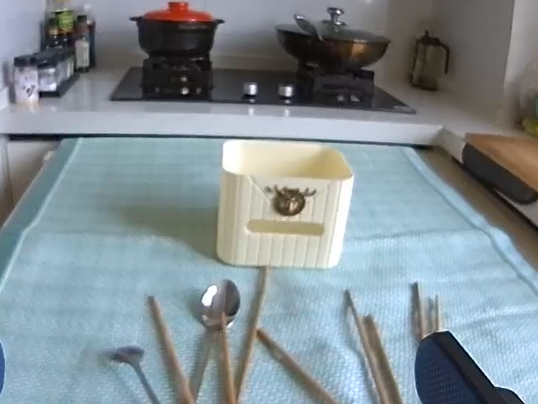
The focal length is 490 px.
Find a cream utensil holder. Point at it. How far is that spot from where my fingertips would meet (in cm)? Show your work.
Where the fingertips would meet: pixel (205, 322), depth ~ 13.1 cm
Cream utensil holder: pixel (283, 193), depth ~ 57.1 cm
Ahead = object depth - fingertip depth = 57.1 - 13.1 = 44.0 cm
Right of the fingertips ~ 9.0 cm
Down from the fingertips ~ -3.5 cm
Straight-line distance = sqrt(ahead**2 + right**2 + down**2) = sqrt(44.0**2 + 9.0**2 + (-3.5)**2) = 45.0 cm
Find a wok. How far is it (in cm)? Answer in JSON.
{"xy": [331, 45], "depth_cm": 115.6}
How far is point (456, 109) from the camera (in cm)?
122.8
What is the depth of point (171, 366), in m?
0.451
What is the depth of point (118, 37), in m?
1.506
